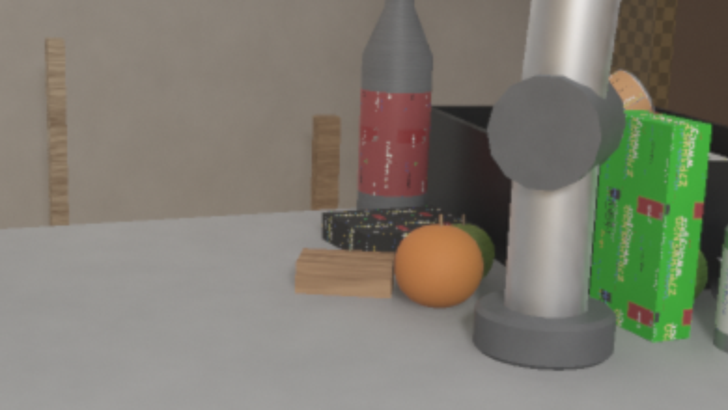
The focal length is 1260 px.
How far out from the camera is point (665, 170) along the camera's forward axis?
3.188 ft

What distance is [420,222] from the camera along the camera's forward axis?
50.00 inches

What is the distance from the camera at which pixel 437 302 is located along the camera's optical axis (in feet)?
3.446

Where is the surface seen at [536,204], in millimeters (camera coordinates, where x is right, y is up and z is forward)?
(126, 1, 920)

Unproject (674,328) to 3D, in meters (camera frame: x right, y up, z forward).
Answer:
(0.249, -0.099, 1.002)

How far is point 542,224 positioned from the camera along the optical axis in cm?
92.1

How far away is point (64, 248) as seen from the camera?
123.1cm

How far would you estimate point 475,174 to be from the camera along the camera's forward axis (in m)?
1.301

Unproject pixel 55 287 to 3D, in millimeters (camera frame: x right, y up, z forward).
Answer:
(-269, -72, 1092)

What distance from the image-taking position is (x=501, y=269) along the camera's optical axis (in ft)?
3.977

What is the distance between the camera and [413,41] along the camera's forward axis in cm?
132.0

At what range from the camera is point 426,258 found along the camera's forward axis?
1038 millimetres
